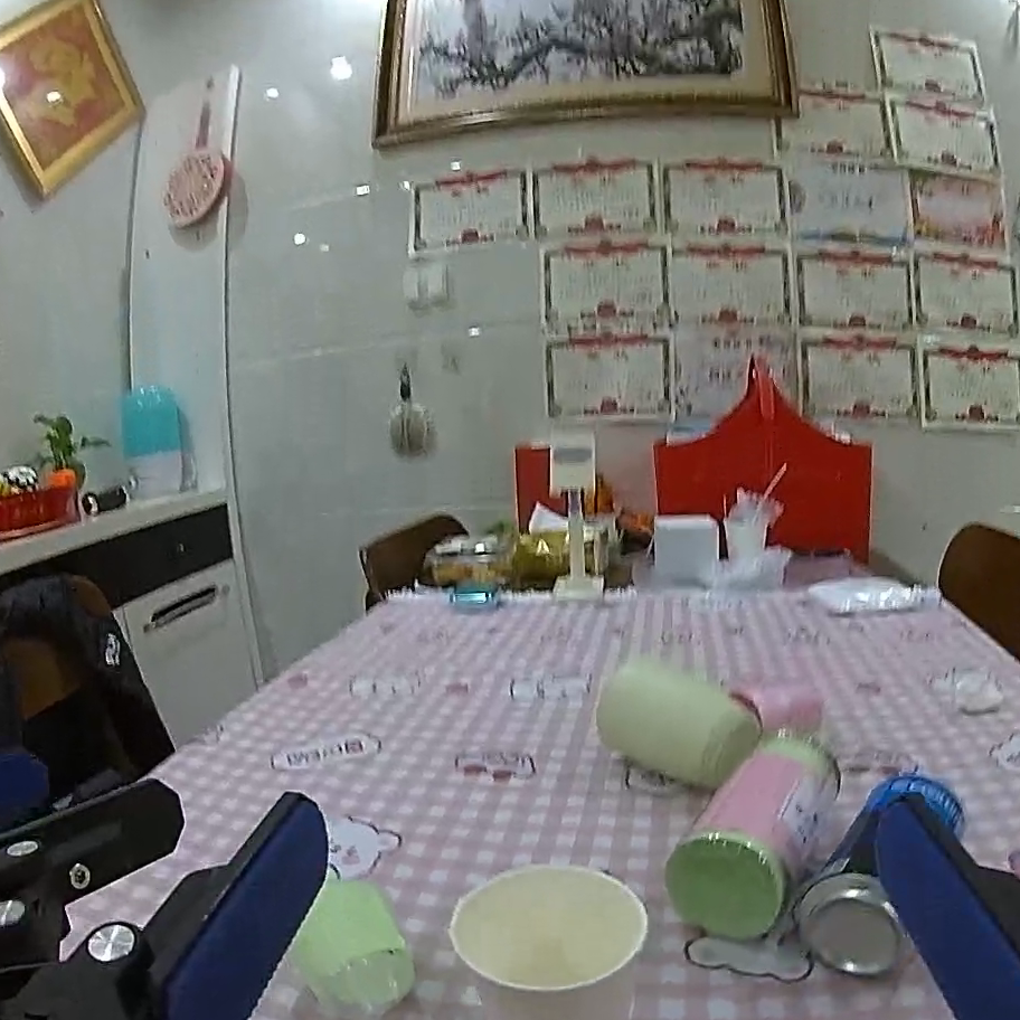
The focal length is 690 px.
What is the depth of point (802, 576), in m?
1.059
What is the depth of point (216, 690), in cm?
151.3
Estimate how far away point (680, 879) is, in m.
0.338
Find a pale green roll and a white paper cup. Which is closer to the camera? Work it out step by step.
Pale green roll: pixel (673, 723), depth ≈ 47.4 cm
White paper cup: pixel (549, 940), depth ≈ 27.3 cm
Comparison: 27.3 < 47.4
Closer to the camera: white paper cup
